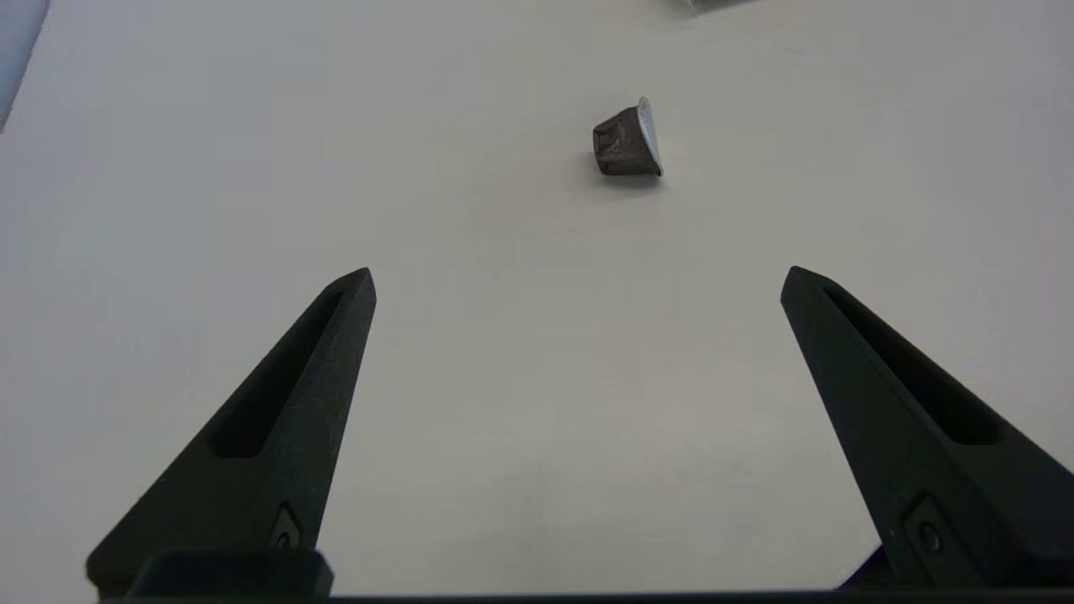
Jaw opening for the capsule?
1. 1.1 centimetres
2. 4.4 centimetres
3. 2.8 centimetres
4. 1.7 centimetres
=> 3
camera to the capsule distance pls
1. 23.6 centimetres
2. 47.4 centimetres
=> 1
